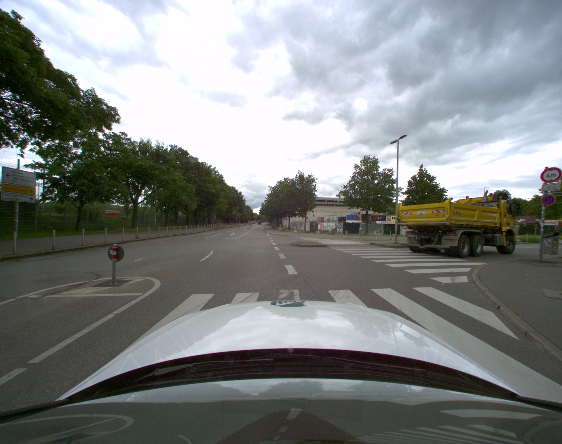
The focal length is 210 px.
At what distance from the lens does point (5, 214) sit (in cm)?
1574

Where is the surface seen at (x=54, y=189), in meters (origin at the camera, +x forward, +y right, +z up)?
(18.31, -20.06, 2.67)

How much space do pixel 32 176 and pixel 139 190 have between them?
12.5 meters

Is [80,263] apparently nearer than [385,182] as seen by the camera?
Yes

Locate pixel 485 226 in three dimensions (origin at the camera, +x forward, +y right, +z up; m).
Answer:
(10.95, 10.45, -0.27)

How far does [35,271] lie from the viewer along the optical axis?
652cm

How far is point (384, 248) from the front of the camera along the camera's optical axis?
1388 centimetres

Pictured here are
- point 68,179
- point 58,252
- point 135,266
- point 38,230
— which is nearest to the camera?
point 135,266

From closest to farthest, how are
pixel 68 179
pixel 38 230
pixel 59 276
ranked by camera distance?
pixel 59 276, pixel 38 230, pixel 68 179

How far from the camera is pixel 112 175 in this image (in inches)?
801

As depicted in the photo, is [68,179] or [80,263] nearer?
[80,263]

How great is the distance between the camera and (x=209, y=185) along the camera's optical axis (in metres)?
44.5

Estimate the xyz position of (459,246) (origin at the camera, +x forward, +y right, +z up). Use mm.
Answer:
(9635, 8016, -1178)

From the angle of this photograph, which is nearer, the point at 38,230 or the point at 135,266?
the point at 135,266

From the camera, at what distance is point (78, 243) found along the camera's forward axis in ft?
41.6

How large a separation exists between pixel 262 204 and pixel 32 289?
49.3 meters

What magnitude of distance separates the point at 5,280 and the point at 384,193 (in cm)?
3019

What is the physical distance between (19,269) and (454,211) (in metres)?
16.6

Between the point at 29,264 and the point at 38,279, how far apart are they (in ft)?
10.1

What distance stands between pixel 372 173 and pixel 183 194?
96.0 feet

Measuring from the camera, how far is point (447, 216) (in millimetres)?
9226

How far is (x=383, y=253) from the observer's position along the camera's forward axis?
11.0 meters

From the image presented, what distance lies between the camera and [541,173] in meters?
8.41
